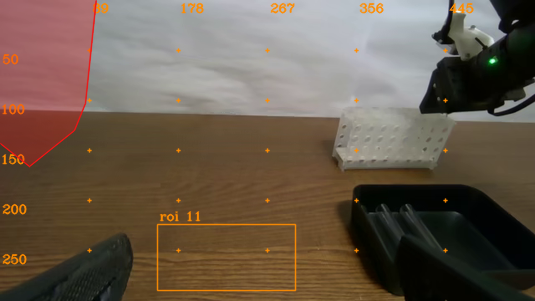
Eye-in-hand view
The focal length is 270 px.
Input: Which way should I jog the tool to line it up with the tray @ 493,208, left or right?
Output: Right, judging by the image.
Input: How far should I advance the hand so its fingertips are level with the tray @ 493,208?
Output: Close to 8.7in.
